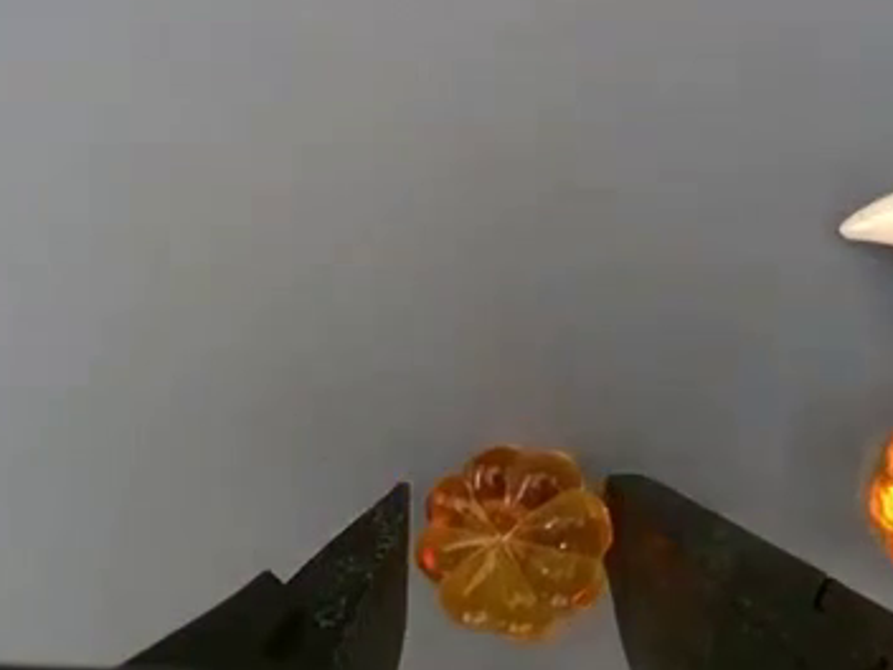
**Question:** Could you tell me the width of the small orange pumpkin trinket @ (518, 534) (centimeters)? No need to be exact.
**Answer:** About 2 centimeters, judging by the image.

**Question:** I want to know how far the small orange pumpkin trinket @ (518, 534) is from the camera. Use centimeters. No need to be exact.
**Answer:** Its depth is about 10 centimeters.

